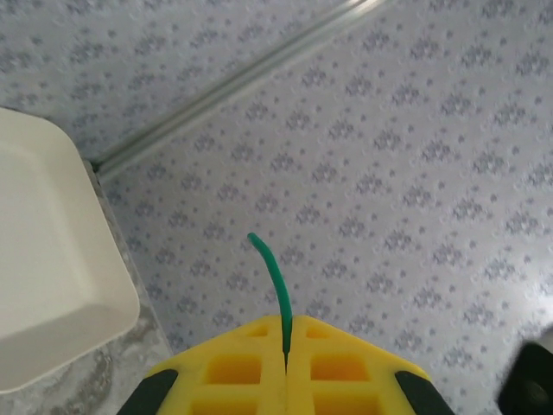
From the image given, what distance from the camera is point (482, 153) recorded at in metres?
0.584

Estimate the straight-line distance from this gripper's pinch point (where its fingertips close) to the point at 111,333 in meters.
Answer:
0.480

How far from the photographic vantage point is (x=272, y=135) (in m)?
0.678

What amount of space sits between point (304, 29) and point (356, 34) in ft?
0.321

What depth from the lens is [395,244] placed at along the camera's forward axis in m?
0.624

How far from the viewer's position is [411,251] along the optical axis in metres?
0.617

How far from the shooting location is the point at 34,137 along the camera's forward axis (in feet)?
1.781

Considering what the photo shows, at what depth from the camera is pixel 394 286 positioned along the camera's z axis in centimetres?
62.6

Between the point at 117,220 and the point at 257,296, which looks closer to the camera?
the point at 257,296

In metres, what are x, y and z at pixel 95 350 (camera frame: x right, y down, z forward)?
(-0.288, 0.222, 0.522)

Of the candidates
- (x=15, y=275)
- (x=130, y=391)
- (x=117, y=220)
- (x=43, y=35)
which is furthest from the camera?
(x=117, y=220)

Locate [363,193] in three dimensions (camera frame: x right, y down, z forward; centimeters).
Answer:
(15.5, -2.8, 63.7)

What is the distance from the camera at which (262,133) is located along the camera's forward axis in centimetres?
68.4

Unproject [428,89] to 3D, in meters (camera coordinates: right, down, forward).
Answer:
(0.265, -0.213, 0.604)

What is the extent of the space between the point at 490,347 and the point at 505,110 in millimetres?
412

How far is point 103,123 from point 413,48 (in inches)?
23.17

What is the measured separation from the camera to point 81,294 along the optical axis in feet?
1.781

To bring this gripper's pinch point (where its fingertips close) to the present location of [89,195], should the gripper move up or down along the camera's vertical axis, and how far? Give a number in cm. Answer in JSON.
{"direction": "up", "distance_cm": 5.5}

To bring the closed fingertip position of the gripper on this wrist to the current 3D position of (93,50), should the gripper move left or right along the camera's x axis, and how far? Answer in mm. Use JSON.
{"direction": "left", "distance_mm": 257}

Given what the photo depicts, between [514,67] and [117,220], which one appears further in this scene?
[117,220]

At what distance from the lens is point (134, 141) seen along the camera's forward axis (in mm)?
725

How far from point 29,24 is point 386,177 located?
56.1 centimetres

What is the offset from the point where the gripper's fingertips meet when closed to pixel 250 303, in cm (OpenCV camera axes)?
(-6.4, 16.2, 60.5)

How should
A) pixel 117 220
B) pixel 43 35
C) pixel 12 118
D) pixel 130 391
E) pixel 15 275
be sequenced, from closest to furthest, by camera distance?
pixel 43 35
pixel 15 275
pixel 12 118
pixel 130 391
pixel 117 220

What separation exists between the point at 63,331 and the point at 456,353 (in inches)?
25.43

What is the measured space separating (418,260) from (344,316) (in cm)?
17.4

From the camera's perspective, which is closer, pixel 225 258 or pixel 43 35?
pixel 43 35
